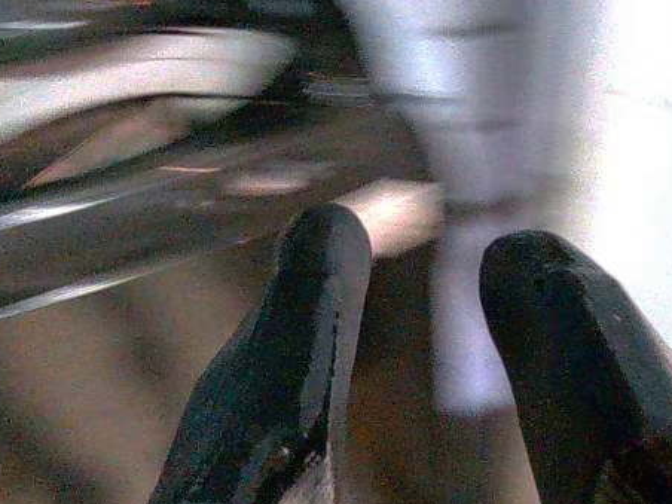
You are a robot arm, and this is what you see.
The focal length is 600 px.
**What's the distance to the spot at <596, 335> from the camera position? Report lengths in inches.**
Approximately 3 in

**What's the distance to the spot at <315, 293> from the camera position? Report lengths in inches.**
Approximately 3 in

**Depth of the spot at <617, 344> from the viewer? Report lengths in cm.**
Approximately 7 cm

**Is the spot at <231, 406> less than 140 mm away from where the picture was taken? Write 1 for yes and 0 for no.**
1

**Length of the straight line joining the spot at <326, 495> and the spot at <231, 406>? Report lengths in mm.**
Approximately 14 mm

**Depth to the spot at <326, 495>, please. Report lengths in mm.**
Approximately 65 mm

